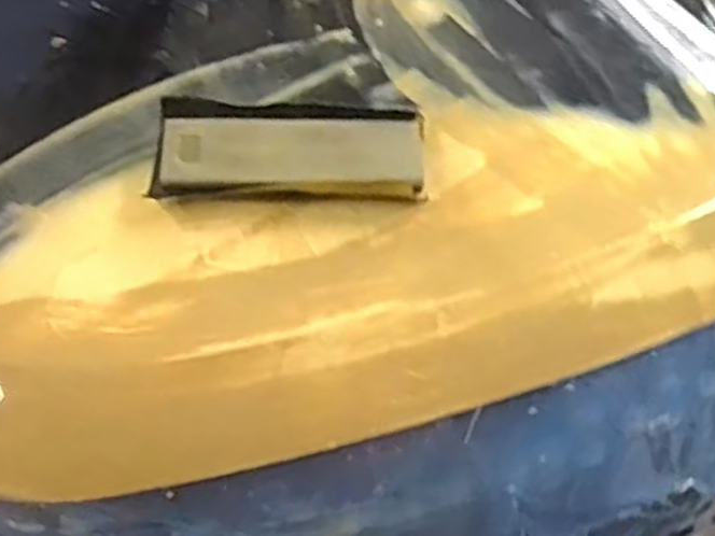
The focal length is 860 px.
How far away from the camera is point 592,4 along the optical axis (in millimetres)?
969

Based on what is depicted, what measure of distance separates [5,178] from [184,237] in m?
0.193

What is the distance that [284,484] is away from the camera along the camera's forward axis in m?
0.811

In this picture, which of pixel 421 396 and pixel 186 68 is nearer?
pixel 421 396

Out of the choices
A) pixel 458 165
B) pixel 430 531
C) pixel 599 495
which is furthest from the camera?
pixel 599 495

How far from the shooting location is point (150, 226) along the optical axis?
77.6 cm

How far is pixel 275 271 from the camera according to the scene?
758 mm

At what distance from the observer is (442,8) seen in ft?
3.072

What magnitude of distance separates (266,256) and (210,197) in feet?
0.268

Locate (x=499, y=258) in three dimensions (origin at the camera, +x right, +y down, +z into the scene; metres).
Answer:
(0.128, -0.008, 0.778)

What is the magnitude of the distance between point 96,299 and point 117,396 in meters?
0.087

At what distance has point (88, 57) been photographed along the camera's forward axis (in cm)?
87.6

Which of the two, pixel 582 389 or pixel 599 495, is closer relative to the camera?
pixel 582 389

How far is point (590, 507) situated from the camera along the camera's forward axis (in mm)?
1014

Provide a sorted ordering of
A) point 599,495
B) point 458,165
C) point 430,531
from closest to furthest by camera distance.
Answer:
point 458,165 → point 430,531 → point 599,495

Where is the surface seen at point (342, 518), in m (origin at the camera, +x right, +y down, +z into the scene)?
(-0.014, 0.248, 0.849)

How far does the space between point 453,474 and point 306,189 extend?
32.2 cm

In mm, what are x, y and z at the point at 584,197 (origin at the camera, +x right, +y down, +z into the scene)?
(217, -68, 825)

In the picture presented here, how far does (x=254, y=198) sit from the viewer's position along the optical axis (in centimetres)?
78.6

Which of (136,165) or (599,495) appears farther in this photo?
(599,495)

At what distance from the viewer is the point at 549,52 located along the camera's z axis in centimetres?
91.0

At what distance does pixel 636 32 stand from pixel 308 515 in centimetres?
62.4

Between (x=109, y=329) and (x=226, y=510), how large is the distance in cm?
21.8
